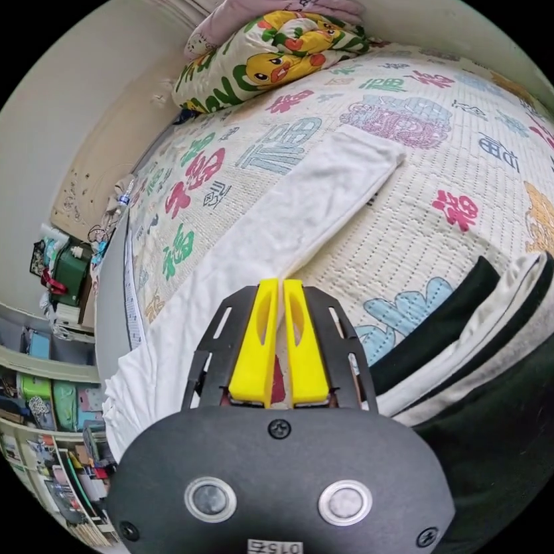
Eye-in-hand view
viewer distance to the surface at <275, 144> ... 35.8 cm
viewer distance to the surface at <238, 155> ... 41.9 cm
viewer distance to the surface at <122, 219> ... 102.9 cm
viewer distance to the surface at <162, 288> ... 40.3 cm
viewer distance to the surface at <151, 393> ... 32.7 cm
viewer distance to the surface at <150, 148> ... 140.9 cm
